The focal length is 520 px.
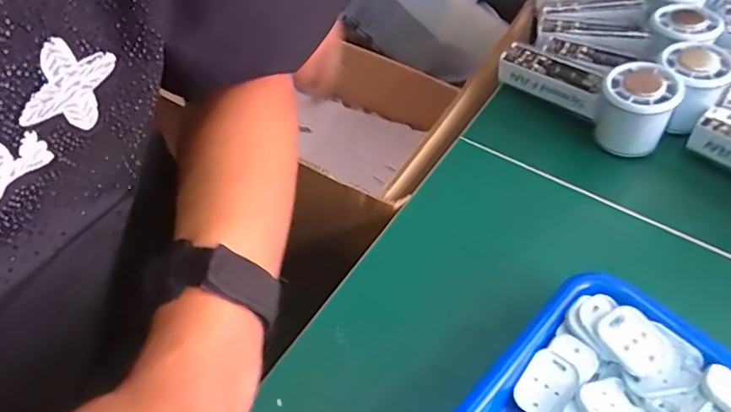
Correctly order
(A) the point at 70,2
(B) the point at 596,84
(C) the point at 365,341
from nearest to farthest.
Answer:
(A) the point at 70,2, (B) the point at 596,84, (C) the point at 365,341

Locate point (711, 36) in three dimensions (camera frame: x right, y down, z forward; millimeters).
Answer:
(299, -147, 448)

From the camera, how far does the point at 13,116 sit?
7.20 inches

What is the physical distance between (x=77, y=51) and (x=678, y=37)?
0.47 meters

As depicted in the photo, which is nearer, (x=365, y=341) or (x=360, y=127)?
(x=365, y=341)

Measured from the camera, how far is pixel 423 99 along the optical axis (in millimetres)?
806

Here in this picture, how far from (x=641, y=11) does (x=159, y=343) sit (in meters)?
0.51

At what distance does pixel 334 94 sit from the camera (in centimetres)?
90.1

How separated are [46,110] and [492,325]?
0.58 metres

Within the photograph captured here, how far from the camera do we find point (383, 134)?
2.866ft

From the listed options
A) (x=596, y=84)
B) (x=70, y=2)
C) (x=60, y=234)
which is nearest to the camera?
(x=70, y=2)

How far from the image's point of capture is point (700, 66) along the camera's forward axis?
1.389 ft

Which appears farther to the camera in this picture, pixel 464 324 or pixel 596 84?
pixel 464 324

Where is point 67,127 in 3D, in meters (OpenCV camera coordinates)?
(-0.118, -0.031, 0.206)

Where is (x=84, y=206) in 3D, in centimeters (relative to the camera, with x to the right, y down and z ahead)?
(-12.7, 0.0, 23.4)

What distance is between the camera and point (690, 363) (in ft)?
1.00

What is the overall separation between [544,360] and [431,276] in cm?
36.6

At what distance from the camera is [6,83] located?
172mm

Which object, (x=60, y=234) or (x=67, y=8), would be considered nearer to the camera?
(x=67, y=8)

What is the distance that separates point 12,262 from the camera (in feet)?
0.72

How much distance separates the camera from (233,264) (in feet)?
0.81

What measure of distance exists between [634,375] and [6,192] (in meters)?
0.33

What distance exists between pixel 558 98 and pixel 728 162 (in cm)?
14.3
